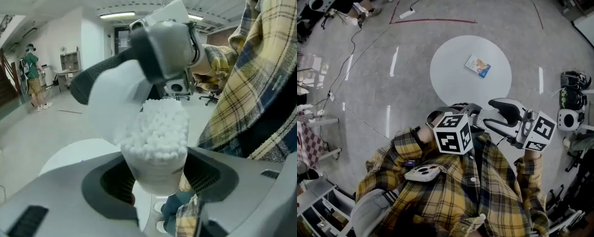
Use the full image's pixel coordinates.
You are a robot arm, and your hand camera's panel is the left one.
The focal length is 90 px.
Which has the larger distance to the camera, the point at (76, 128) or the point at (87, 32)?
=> The point at (87, 32)
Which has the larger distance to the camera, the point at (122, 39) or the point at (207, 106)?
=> The point at (122, 39)
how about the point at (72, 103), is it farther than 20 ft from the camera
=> No
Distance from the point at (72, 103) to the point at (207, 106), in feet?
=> 11.2 ft
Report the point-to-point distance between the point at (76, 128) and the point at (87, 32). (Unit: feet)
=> 10.7 ft
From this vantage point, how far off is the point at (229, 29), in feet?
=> 6.0 ft
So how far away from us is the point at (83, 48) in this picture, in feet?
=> 7.5 ft
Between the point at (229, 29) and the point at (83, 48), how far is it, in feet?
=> 17.6 ft
